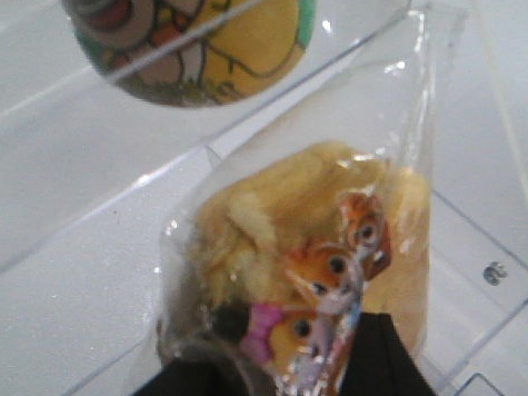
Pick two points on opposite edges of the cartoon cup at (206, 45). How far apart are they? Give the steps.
Real span ≈ 5.4 cm
Opposite edges: (81, 45), (306, 45)
Span in the image = 306 − 81 = 225 px
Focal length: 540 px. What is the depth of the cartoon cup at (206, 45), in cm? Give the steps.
Distance = focal length × real span ÷ span in the image = 540 × 5.4 ÷ 225 = 13.0 cm
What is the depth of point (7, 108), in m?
0.404
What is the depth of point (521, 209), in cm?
35.7
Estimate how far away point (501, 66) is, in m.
0.430
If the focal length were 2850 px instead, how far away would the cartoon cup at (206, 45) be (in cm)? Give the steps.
Distance = focal length × real span ÷ span in the image = 2850 × 5.4 ÷ 225 = 68.4 cm
